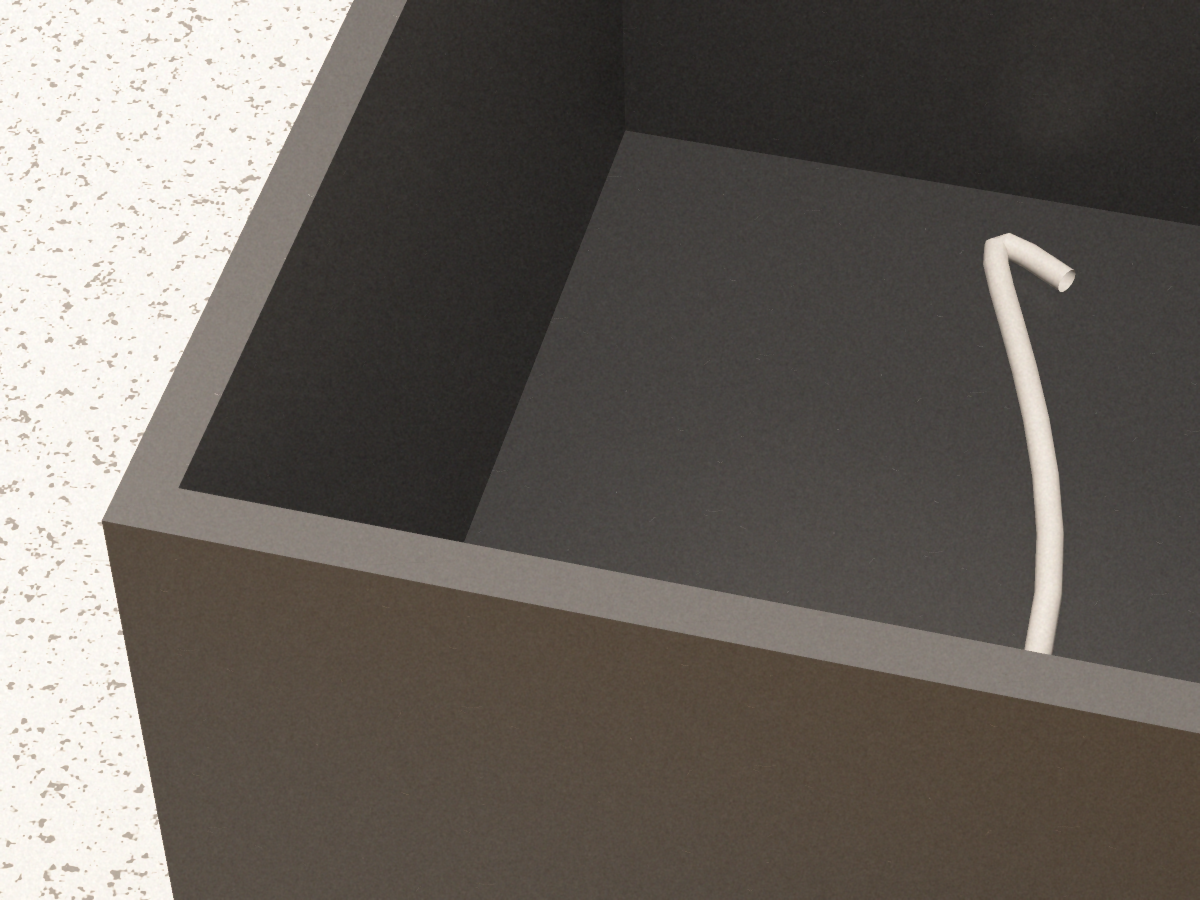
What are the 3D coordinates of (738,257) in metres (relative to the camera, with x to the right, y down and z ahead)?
(0.034, -0.047, 0.874)

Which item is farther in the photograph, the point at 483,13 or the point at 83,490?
the point at 83,490

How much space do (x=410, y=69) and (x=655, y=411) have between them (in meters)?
0.165

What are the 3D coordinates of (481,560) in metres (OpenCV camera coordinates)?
(-0.020, 0.018, 0.589)

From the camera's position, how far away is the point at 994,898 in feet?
1.993

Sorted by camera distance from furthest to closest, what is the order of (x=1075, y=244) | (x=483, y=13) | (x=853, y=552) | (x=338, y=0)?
1. (x=338, y=0)
2. (x=1075, y=244)
3. (x=853, y=552)
4. (x=483, y=13)

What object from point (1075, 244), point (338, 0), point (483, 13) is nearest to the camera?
point (483, 13)

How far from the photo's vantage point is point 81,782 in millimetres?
774

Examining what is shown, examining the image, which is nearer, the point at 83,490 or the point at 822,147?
the point at 83,490

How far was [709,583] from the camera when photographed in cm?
80.4

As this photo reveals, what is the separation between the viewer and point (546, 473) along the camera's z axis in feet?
2.716

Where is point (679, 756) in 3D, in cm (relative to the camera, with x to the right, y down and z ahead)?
(1.3, 5.2, 60.2)

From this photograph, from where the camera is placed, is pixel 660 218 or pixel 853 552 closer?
pixel 853 552

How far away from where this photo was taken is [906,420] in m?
0.836

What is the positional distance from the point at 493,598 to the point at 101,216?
338 mm

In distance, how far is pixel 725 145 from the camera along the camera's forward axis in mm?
901

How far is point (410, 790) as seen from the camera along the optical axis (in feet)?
2.068

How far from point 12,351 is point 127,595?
0.865ft

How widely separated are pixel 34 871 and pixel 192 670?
15.4 centimetres

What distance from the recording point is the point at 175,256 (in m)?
0.883

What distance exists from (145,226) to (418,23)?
8.31 inches

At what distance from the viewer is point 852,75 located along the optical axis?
87.3 centimetres

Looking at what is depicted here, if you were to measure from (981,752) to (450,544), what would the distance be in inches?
3.68
